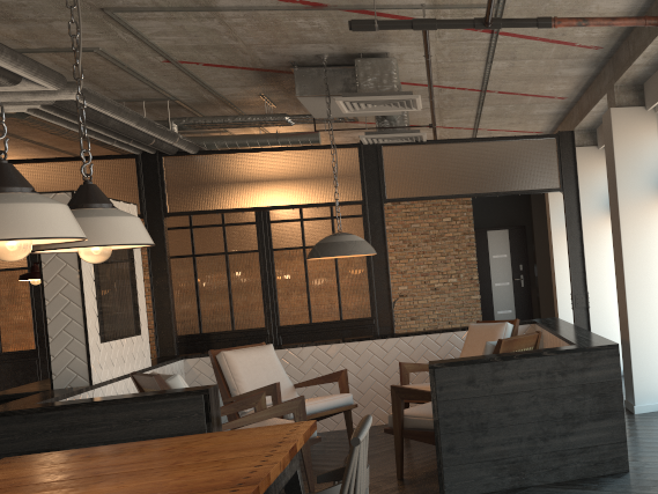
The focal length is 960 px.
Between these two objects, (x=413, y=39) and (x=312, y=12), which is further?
(x=413, y=39)

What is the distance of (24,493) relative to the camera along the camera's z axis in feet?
12.0

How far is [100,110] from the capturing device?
791 cm

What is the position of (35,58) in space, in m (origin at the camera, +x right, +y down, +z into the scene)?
(-1.88, -1.31, 8.10)

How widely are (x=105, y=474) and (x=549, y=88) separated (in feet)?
22.2

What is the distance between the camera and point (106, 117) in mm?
8528

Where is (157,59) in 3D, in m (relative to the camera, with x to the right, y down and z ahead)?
(-1.15, -1.37, 8.14)

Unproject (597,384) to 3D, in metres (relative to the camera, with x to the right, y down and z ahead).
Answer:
(1.58, 0.87, 5.94)

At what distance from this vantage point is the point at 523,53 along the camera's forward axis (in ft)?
26.1

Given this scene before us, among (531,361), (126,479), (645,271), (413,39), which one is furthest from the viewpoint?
(645,271)

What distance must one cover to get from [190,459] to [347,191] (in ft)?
21.8

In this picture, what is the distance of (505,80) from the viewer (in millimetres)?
9086

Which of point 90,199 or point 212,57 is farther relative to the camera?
point 212,57

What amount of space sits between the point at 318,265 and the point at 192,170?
1.71m

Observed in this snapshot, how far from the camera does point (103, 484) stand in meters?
3.62

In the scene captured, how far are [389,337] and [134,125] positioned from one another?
2744mm

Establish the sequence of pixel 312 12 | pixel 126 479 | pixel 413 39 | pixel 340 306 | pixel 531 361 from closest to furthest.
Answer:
pixel 126 479
pixel 531 361
pixel 312 12
pixel 413 39
pixel 340 306

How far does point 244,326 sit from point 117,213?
25.4 ft

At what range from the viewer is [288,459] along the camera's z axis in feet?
12.2

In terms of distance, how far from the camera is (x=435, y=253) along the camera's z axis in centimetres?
1500

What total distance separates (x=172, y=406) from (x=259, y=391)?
209 centimetres

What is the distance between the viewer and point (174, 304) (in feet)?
34.6

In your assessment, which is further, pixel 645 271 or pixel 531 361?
pixel 645 271
